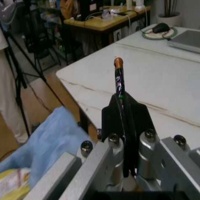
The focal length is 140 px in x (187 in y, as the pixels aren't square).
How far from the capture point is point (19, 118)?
1.325m

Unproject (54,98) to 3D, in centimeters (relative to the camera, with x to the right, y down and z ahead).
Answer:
(-68.4, -1.6, 208.1)

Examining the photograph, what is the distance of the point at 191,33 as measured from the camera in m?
0.711

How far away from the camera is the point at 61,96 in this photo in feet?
6.915

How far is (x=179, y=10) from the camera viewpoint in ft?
7.556

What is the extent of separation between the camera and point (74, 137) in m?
0.204

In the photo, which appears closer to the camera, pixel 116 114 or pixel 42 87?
pixel 116 114

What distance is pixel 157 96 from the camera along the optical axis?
44.3cm

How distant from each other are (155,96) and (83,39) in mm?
1910

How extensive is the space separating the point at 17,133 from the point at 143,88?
1.369 meters

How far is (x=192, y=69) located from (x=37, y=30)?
370.7cm

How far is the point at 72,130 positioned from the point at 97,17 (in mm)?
1652

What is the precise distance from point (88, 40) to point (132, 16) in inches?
31.94

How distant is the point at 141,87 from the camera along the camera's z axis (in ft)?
1.625

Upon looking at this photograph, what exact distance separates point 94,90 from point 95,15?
1.418 m

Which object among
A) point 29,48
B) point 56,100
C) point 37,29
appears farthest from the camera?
point 37,29

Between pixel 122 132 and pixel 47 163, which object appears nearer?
pixel 122 132

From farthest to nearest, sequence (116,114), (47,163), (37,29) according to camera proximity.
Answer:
1. (37,29)
2. (47,163)
3. (116,114)

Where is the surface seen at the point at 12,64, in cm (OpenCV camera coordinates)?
(-82.6, -25.7, 131.5)

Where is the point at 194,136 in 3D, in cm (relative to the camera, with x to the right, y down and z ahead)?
(23.2, 6.7, 31.7)

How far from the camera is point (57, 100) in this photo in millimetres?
2038

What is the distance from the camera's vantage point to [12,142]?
1.620 meters

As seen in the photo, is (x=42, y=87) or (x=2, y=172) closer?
(x=2, y=172)
